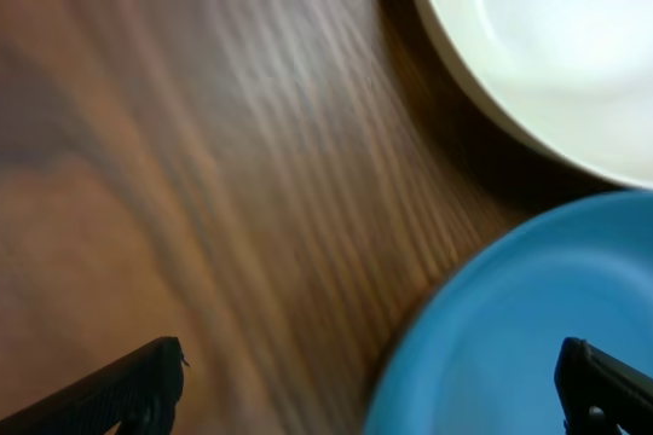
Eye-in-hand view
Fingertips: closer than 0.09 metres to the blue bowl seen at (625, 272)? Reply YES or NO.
NO
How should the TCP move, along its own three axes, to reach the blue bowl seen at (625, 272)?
right: 0.117 metres, then down: 0.029 metres, then forward: 0.080 metres
